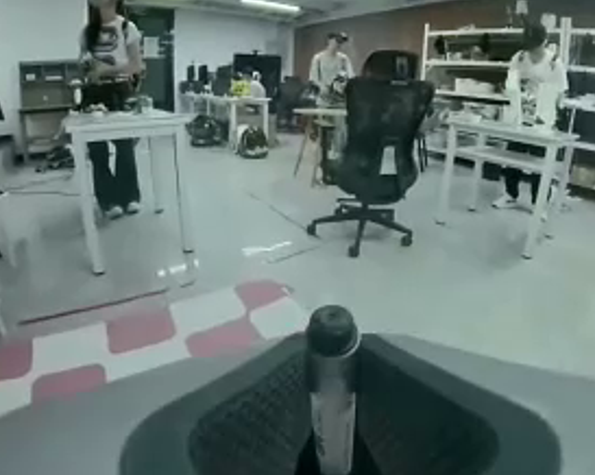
By my estimate, the spot at pixel (236,116) is 14 ft from the camera.
Comparing how far the spot at pixel (190,29) and the spot at pixel (434,218) are from the camera, the farther is the spot at pixel (190,29).
The direct distance between the spot at pixel (249,46) and the spot at pixel (190,29) works out to 4 ft.
From the lens, the spot at pixel (245,38) is about 18 ft away.
Taking depth into account, the spot at pixel (245,38) and the spot at pixel (450,317) are 19 ft apart.
